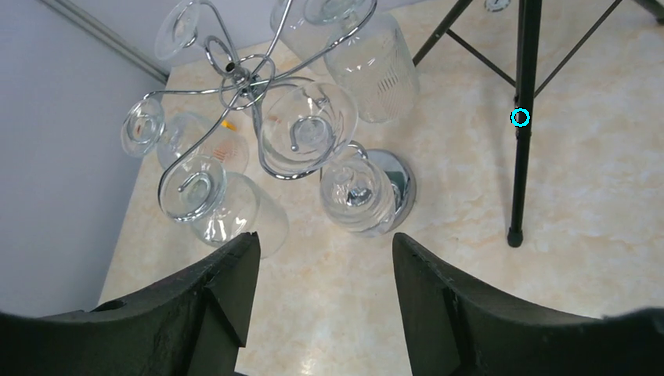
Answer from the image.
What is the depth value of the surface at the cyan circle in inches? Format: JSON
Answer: {"value_in": 13.6}
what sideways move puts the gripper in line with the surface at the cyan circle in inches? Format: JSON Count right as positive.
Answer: {"right_in": 7.8}
